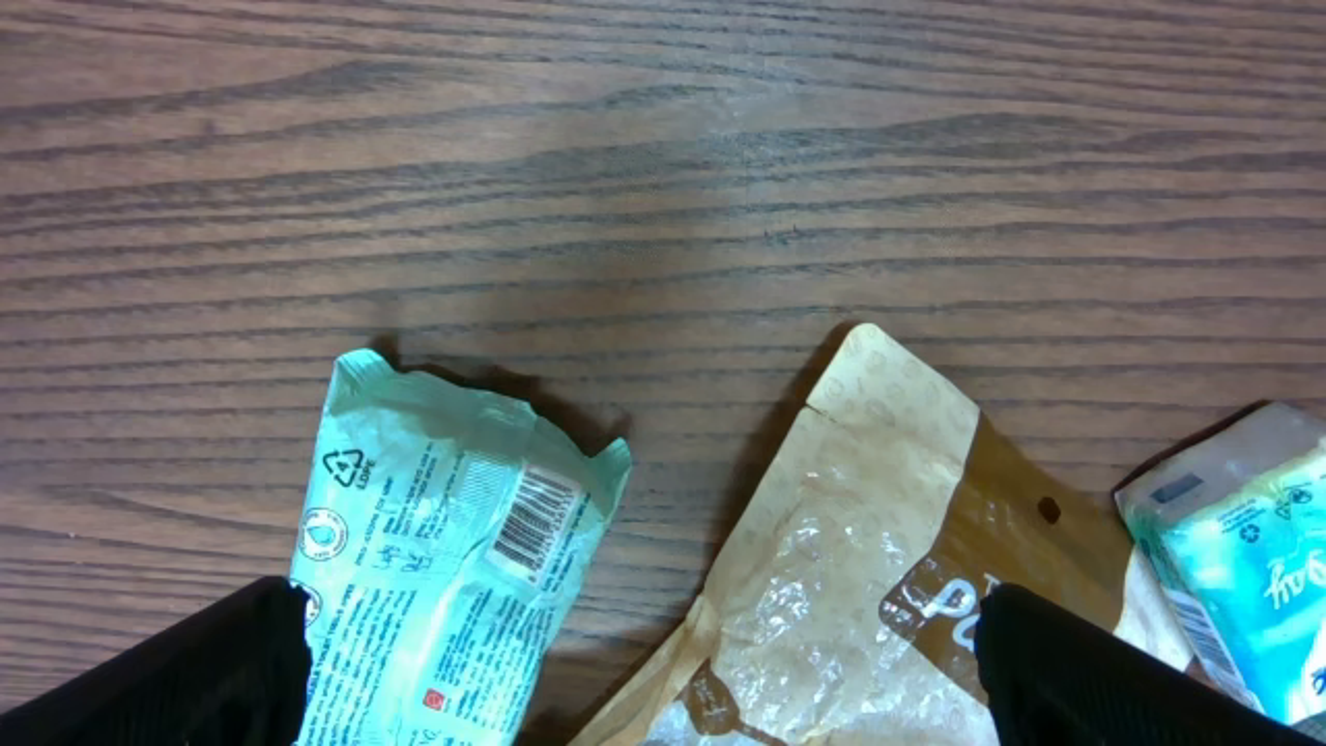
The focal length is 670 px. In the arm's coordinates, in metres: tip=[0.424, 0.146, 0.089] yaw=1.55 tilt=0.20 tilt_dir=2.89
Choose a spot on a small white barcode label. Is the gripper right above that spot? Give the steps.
Small white barcode label: pixel (550, 494)
Spot straight below the gripper: (643, 419)
Error right in the picture ≈ -0.024 m
Error up in the picture ≈ -0.013 m
Picture right, in the arm's axes = (cos(yaw), sin(yaw)) = (cos(1.55), sin(1.55)) = (0.021, 1.000)
Picture up, in the arm's axes = (-sin(yaw), cos(yaw)) = (-1.000, 0.021)
Move = error right * picture right + error up * picture up = -0.024 * (0.021, 1.000) + (-0.013) * (-1.000, 0.021) = (0.012, -0.024) m
New position = tip + move = (0.424, 0.146) + (0.012, -0.024) = (0.436, 0.122) m
Distance to move = sqrt(0.012^2 + (-0.024)^2) = 0.027 m
Lined up (within 0.02 m)? 0.027 >= 0.02, so no
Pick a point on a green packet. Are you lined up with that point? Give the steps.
Green packet: pixel (458, 504)
Spot straight below the gripper: (643, 419)
Error right in the picture ≈ -0.047 m
Error up in the picture ≈ -0.015 m
Picture right, in the arm's axes = (cos(yaw), sin(yaw)) = (cos(1.55), sin(1.55)) = (0.021, 1.000)
Picture up, in the arm's axes = (-sin(yaw), cos(yaw)) = (-1.000, 0.021)
Move = error right * picture right + error up * picture up = -0.047 * (0.021, 1.000) + (-0.015) * (-1.000, 0.021) = (0.014, -0.047) m
New position = tip + move = (0.424, 0.146) + (0.014, -0.047) = (0.438, 0.099) m
Distance to move = sqrt(0.014^2 + (-0.047)^2) = 0.049 m
Lined up (within 0.02 m)? 0.049 >= 0.02, so no
